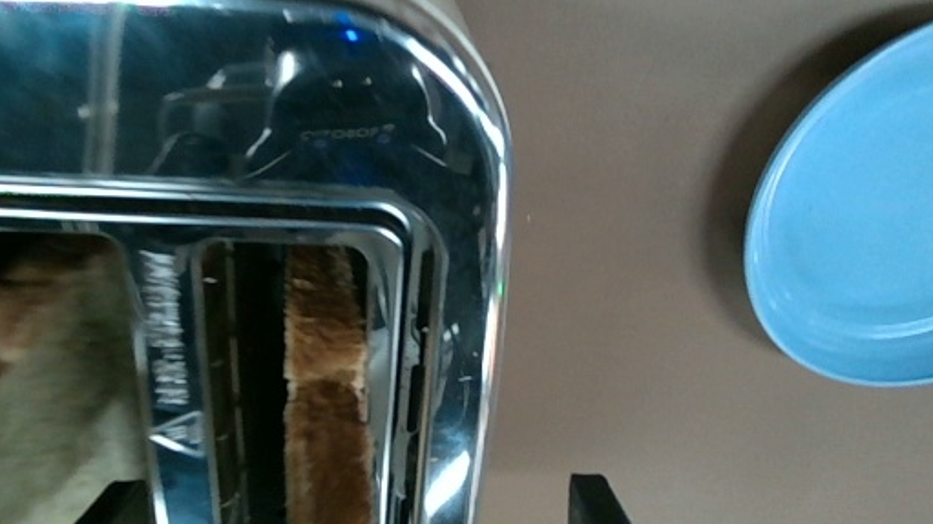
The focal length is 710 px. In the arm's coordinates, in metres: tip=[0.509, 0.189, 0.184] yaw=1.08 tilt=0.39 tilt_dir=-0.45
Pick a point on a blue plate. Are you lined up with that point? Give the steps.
Blue plate: pixel (868, 221)
Going straight down, the gripper lands at: (365, 492)
Offset right in the picture ≈ 0.242 m
Offset up in the picture ≈ -0.032 m (as if seen from straight overhead; perspective puts the point's pixel above the landing spot)
Picture right, in the arm's axes = (cos(yaw), sin(yaw)) = (cos(1.08), sin(1.08)) = (0.471, 0.882)
Picture up, in the arm's axes = (-sin(yaw), cos(yaw)) = (-0.882, 0.471)
Move = offset right · picture right + offset up · picture up = 0.242 · (0.471, 0.882) + (-0.032) · (-0.882, 0.471) = (0.142, 0.198) m
Goal = tip + move = (0.509, 0.189) + (0.142, 0.198) = (0.651, 0.387) m
Length of the move = √(0.142² + 0.198²) = 0.244 m
Lined up (within 0.02 m)? 0.244 ≥ 0.02, so no
